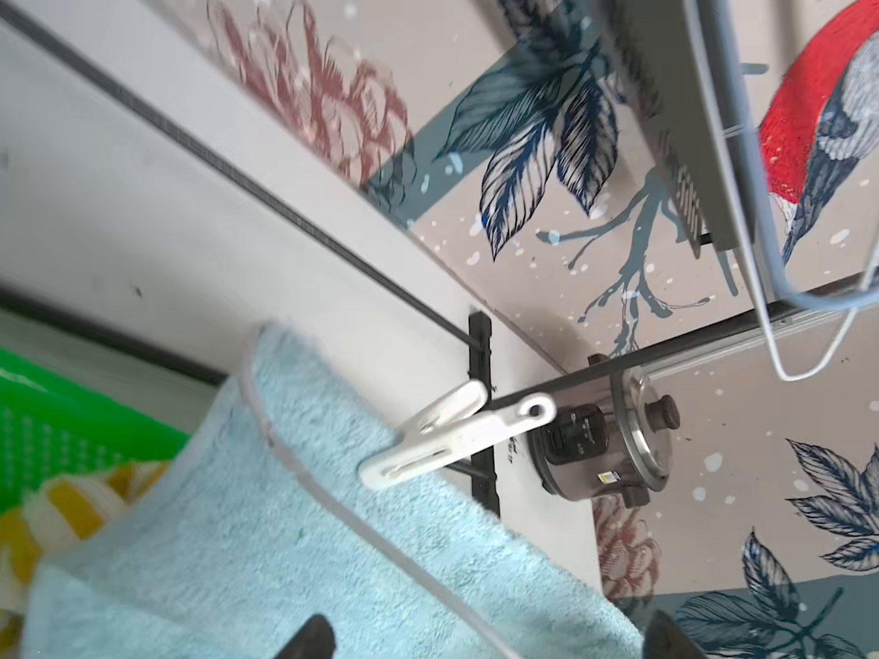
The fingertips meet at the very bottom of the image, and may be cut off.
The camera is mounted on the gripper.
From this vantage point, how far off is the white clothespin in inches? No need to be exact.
6 inches
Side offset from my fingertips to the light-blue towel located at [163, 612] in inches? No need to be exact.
4 inches left
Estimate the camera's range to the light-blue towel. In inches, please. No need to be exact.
6 inches
